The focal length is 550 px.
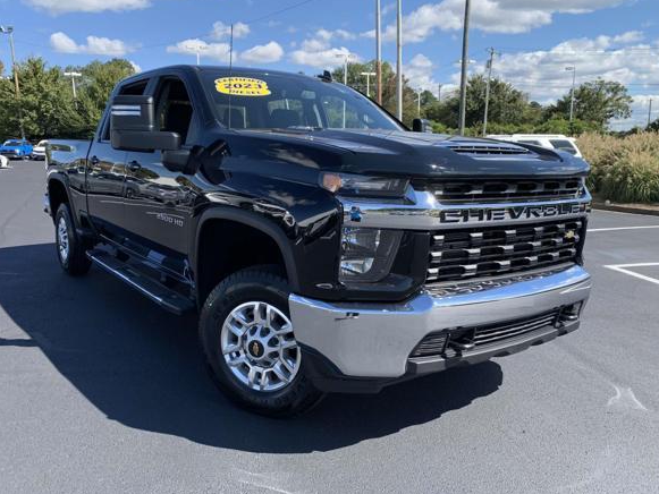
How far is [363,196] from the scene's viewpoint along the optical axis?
2.51 metres

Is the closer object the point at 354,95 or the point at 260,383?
the point at 260,383

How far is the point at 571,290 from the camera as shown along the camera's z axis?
3078 mm

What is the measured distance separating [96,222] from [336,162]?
3521 mm

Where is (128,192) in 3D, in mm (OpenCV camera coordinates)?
(-1572, -431, 4314)

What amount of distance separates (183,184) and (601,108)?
76.1 m

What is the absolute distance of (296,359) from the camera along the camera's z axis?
2906 mm

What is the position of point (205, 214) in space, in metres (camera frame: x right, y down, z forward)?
(-0.72, -0.19, 3.20)

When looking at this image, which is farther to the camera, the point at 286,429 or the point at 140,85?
the point at 140,85

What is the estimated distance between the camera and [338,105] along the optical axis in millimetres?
4358

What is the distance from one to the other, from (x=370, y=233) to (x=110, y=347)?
2.65 metres

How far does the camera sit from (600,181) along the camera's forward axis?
17.0 meters

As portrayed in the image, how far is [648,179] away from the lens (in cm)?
1554

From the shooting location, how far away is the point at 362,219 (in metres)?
2.48

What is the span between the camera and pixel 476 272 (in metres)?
2.80

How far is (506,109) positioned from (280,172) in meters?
64.6

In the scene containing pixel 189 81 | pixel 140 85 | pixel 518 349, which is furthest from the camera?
pixel 140 85

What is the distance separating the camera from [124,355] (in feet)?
13.3

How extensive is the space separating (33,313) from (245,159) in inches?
124

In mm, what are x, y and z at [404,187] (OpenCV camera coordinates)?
(340, -270, 2515)

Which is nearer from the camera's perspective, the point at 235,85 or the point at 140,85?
the point at 235,85

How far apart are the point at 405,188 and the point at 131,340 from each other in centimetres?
284

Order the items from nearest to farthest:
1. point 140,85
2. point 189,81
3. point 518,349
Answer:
point 518,349 < point 189,81 < point 140,85
